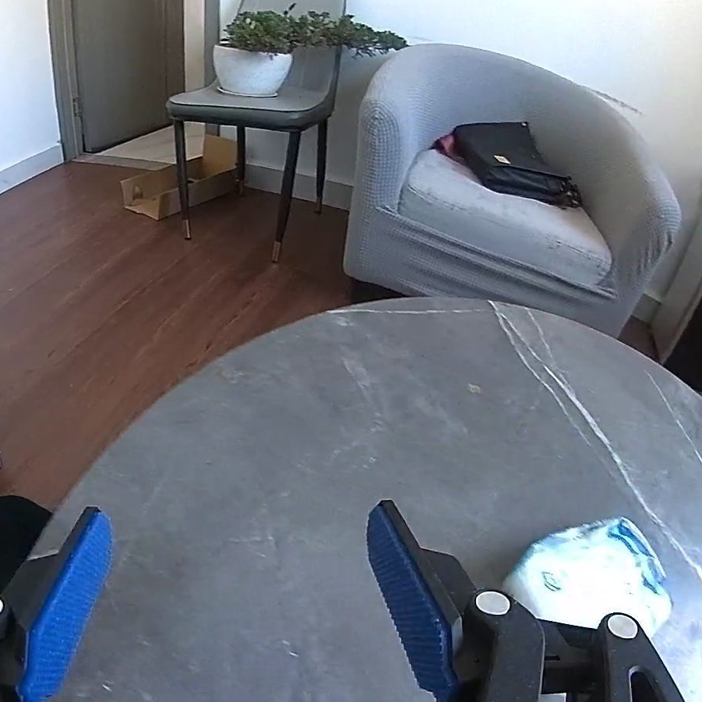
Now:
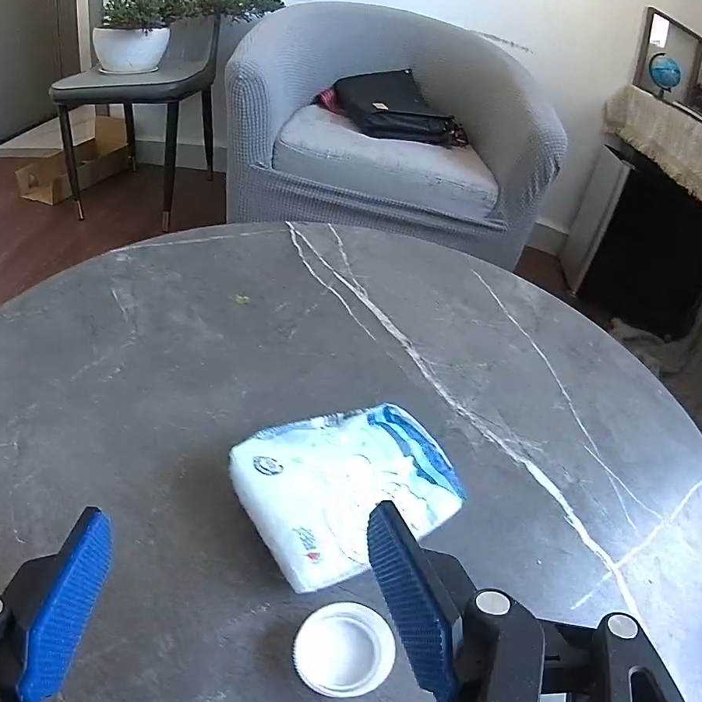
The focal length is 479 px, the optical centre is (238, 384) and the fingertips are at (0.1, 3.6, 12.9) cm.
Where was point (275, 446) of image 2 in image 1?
[549, 559]
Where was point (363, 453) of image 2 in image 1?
[608, 564]
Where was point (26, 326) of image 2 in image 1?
[253, 391]
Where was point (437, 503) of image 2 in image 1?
[657, 611]
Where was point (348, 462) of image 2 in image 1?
[599, 575]
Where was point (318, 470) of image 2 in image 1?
[579, 584]
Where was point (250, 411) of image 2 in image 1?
[502, 515]
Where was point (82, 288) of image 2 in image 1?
[310, 354]
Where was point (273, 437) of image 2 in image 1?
[545, 549]
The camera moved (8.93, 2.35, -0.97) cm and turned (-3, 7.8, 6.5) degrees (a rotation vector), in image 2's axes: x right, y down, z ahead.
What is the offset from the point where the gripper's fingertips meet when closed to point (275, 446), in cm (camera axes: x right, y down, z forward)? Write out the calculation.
Same point in image 1: (549, 559)
Lens distortion: too large to triangulate
Depth by eye ≈ 17.1 cm
Right of the camera = (x − centre x) × depth ÷ focal length = (275 − 238) × 17.1 ÷ 479 = 1.3 cm
Down from the camera = (y − centre y) × depth ÷ focal length = (446 − 384) × 17.1 ÷ 479 = 2.2 cm
From the fingertips = (right, down, depth) − fingertips = (1.3, 2.2, 17.1) − (0.1, 3.6, 12.9) = (1.2, -1.4, 4.2) cm
Between the fingers? no
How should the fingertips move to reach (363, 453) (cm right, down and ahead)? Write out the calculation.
Same point in image 1: (608, 564)
Lens distortion: too large to triangulate
Depth by eye ≈ 17.0 cm
Right of the camera ≈ 4.6 cm
Down from the camera ≈ 2.5 cm
From the fingertips = (right, down, depth) − fingertips = (4.6, 2.5, 17.0) − (0.1, 3.6, 12.9) = (4.5, -1.1, 4.1) cm
Between the fingers? no
